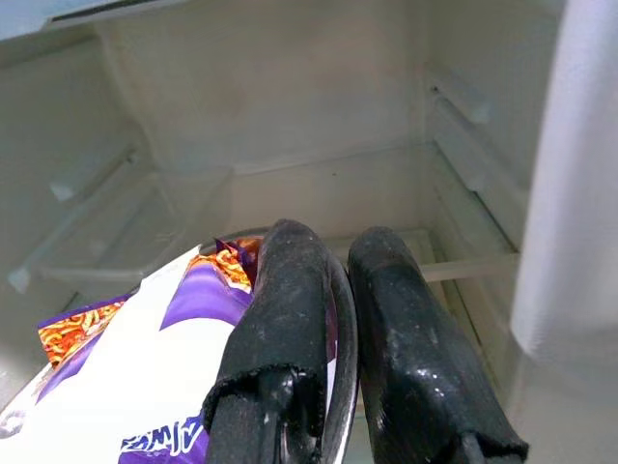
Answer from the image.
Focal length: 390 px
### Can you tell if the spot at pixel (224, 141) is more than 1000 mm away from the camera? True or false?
False

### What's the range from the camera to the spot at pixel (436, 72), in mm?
387 mm

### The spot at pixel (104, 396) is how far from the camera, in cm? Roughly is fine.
12 cm

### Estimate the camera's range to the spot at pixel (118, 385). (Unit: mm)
117 mm

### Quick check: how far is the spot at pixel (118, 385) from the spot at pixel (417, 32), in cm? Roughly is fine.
40 cm

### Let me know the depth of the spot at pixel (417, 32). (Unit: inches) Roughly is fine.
15 in

